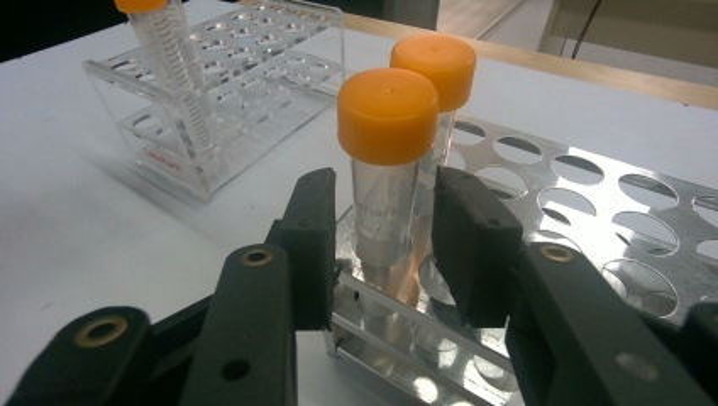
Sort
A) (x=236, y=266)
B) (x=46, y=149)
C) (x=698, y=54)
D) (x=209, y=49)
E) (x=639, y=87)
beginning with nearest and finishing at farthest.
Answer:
(x=236, y=266)
(x=209, y=49)
(x=46, y=149)
(x=639, y=87)
(x=698, y=54)

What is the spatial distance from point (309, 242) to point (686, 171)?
29.4cm

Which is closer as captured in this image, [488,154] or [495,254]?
[495,254]

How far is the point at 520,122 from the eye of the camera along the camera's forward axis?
11.57 inches

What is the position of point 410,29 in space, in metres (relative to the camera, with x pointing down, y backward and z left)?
(-0.232, -0.485, -0.070)

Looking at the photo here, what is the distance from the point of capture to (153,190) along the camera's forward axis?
241 millimetres

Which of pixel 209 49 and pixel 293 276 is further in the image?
pixel 209 49

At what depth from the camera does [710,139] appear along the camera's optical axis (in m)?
0.275

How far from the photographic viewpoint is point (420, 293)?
9.9 cm

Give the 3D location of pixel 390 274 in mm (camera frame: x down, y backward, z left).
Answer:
(19, -99, -9)

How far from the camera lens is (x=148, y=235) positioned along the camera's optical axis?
213 millimetres

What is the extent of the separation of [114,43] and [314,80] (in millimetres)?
285

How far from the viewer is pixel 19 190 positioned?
0.241 metres

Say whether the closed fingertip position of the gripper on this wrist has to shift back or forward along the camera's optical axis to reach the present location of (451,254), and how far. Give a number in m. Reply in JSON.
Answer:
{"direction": "back", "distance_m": 0.023}

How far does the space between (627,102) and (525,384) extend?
339 millimetres

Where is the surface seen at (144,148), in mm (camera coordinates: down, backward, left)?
(-37, -238, 139)

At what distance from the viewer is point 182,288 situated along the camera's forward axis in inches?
7.41

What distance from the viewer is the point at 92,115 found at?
0.305 meters

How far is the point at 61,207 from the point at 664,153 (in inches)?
16.22

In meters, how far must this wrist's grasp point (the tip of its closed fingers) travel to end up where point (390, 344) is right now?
0.042

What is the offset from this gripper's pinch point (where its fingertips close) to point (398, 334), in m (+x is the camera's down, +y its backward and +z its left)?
(0.037, -0.015, -0.005)

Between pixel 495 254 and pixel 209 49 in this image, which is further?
pixel 209 49

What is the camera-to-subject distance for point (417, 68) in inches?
3.38

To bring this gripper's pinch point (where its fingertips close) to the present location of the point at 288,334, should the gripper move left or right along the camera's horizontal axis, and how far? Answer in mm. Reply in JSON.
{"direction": "left", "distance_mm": 19}

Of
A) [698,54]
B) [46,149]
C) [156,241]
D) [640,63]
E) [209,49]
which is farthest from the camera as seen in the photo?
[640,63]

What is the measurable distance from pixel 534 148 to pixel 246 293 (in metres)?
0.132

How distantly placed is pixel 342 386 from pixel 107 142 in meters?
0.255
